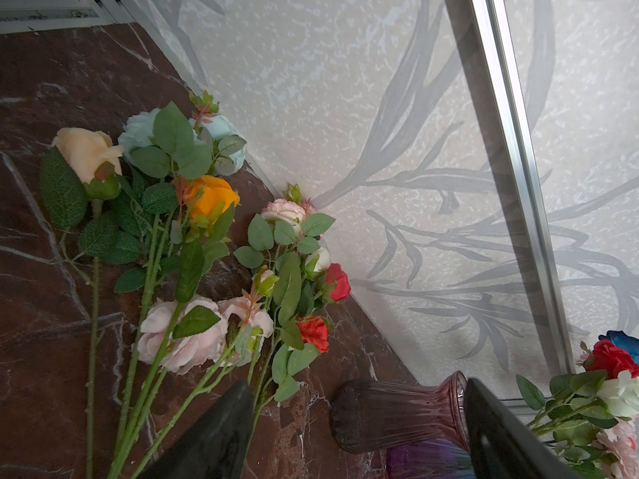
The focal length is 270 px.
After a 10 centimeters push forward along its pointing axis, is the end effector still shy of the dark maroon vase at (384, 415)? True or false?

true

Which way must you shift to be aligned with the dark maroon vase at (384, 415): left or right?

Right, I think.

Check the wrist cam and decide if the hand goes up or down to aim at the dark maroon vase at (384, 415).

Go down to aim at the dark maroon vase at (384, 415).

